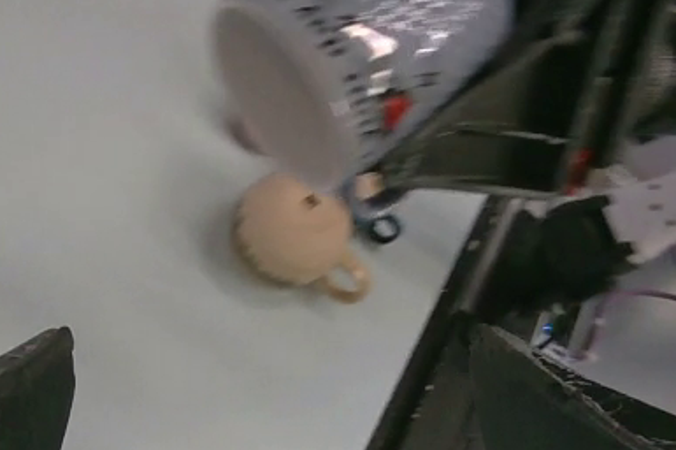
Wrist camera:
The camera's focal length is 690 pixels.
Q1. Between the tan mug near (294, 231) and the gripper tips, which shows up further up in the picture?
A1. The tan mug near (294, 231) is further up in the picture.

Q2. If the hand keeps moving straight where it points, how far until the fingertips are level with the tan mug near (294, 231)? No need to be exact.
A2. 28 cm from the fingertips.

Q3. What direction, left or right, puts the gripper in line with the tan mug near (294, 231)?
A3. Should be right.

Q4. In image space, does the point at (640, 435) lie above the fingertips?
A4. No.

